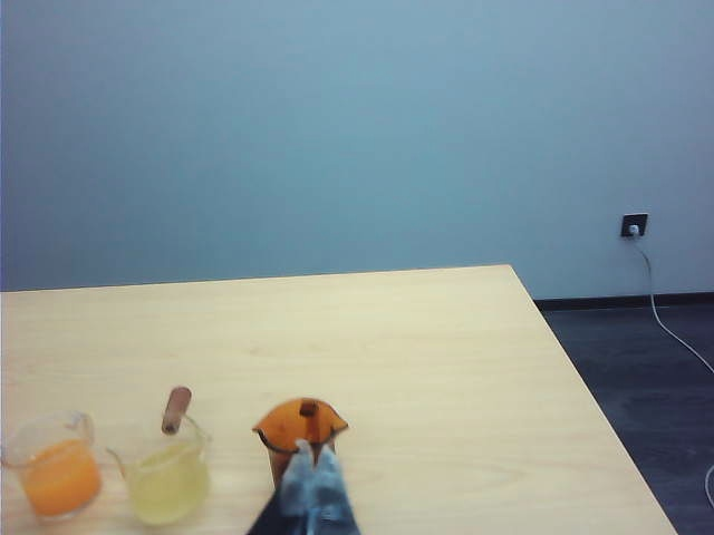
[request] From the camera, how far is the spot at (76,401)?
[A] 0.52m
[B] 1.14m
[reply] A
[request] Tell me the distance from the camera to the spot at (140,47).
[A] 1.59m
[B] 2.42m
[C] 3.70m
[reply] A
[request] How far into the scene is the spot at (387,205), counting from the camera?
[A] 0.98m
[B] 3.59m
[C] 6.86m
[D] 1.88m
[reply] D
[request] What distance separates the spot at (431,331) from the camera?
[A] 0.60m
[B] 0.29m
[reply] A
